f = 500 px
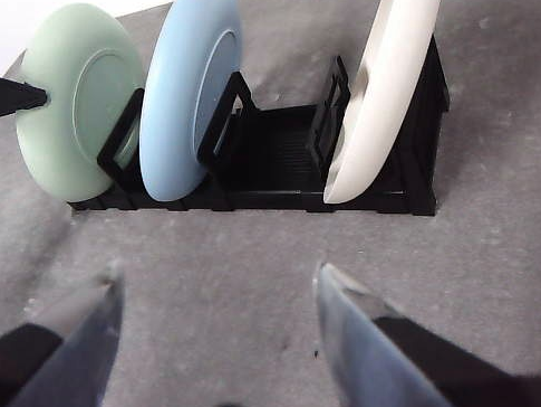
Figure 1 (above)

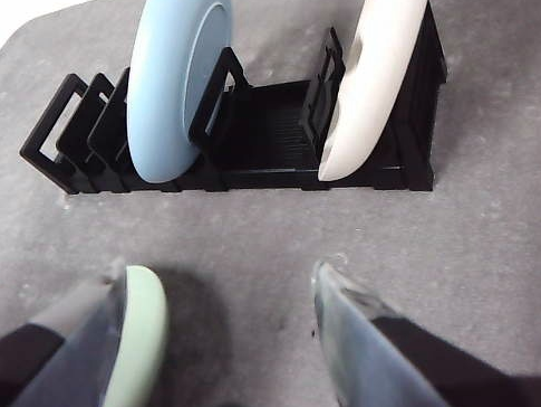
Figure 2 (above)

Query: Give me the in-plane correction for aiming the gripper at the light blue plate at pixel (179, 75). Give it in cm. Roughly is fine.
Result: Left: 3 centimeters, up: 1 centimeter
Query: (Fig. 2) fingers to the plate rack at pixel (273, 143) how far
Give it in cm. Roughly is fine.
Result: 34 centimeters
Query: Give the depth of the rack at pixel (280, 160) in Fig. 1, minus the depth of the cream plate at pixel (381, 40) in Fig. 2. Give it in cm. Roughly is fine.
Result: 22 centimeters
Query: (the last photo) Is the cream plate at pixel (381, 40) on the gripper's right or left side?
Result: Right
